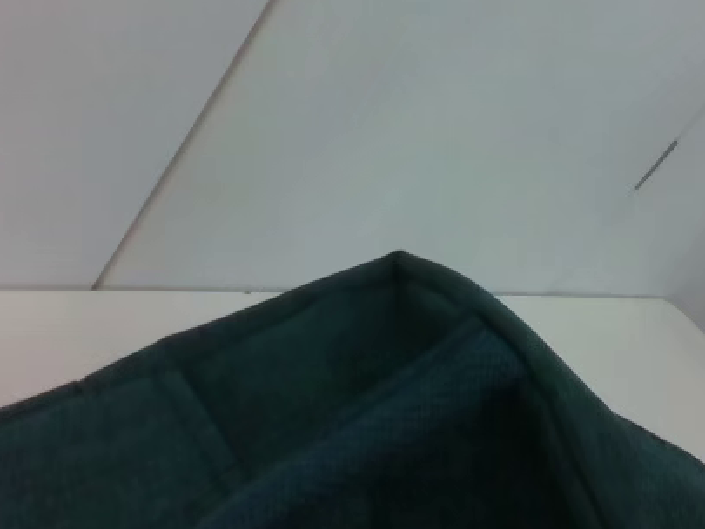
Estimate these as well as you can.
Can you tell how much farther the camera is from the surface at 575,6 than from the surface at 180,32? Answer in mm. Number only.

121

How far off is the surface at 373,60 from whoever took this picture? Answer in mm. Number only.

458

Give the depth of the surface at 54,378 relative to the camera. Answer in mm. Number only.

428

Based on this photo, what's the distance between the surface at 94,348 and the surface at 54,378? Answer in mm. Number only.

28

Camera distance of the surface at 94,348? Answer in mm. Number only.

454

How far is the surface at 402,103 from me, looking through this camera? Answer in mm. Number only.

494

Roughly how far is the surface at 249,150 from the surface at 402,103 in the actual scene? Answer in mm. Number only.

80

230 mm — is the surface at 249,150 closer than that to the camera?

no

